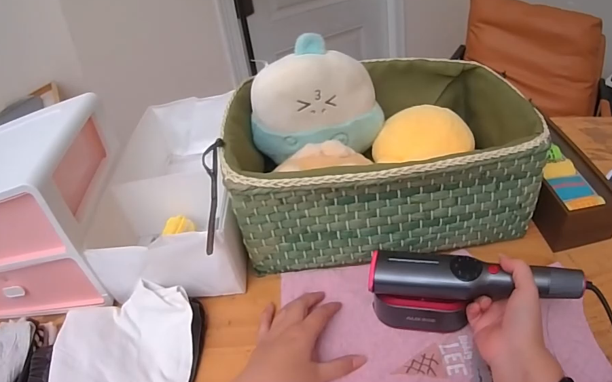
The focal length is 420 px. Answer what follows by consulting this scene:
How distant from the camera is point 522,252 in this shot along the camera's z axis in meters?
0.506

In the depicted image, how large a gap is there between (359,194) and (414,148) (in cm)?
16.3

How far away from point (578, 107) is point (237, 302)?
1.545 metres

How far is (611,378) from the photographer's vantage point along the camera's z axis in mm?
348

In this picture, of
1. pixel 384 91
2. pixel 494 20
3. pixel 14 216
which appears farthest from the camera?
pixel 494 20

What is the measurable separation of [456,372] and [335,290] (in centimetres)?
18.3

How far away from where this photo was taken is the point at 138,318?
1.617 ft

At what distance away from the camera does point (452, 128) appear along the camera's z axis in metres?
0.589

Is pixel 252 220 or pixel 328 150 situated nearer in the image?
pixel 252 220

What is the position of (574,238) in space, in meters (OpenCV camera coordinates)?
(0.364, 0.057, 0.481)

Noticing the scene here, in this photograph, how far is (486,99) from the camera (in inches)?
23.60

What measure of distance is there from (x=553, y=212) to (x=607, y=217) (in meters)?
0.099

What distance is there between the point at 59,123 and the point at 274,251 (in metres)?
0.363

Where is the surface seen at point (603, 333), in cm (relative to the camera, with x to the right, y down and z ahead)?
(36.4, 16.6, 39.3)

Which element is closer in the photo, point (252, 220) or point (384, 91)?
point (252, 220)

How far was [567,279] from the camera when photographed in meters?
0.373

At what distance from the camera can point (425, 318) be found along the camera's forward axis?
17.33 inches

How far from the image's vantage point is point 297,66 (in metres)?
0.553

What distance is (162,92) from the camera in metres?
1.548

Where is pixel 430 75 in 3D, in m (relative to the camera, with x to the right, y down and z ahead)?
(0.205, -0.197, 0.661)

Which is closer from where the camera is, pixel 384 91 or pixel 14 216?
pixel 14 216

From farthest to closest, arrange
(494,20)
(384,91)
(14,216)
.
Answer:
(494,20), (384,91), (14,216)

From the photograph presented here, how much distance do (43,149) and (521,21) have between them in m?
1.415
